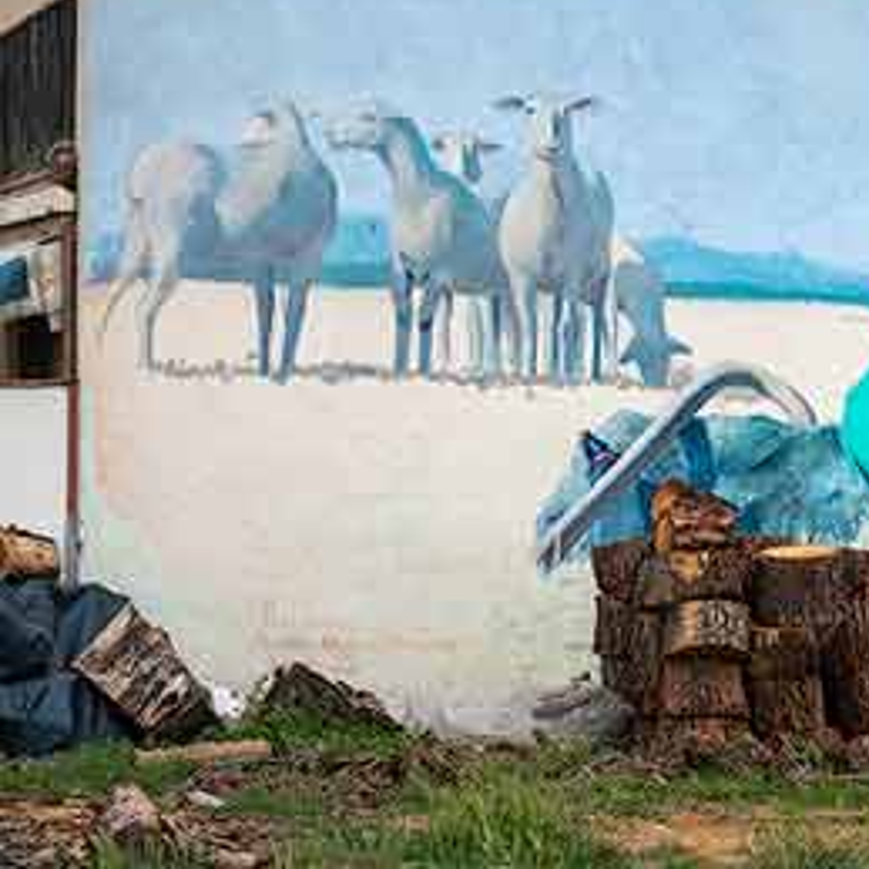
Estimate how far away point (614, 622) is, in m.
22.281
